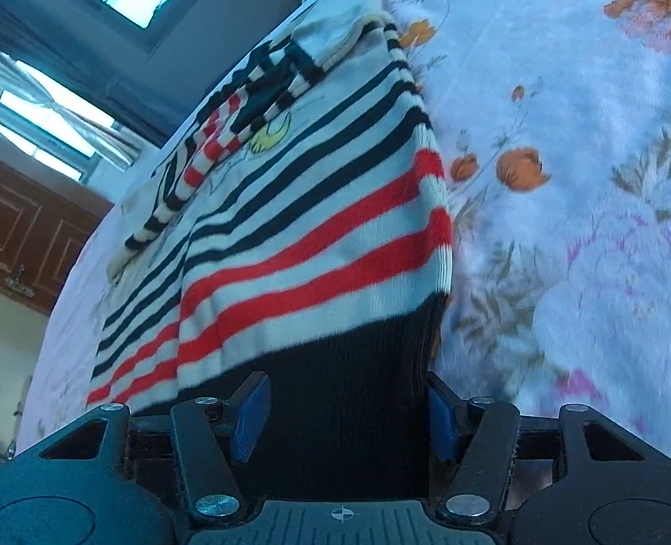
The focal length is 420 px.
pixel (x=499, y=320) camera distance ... 13.7 centimetres
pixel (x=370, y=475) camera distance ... 12.2 centimetres
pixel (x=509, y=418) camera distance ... 8.3 centimetres
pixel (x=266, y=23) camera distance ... 177.0 centimetres
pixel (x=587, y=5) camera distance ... 17.0 centimetres
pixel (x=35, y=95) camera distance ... 303.8 centimetres
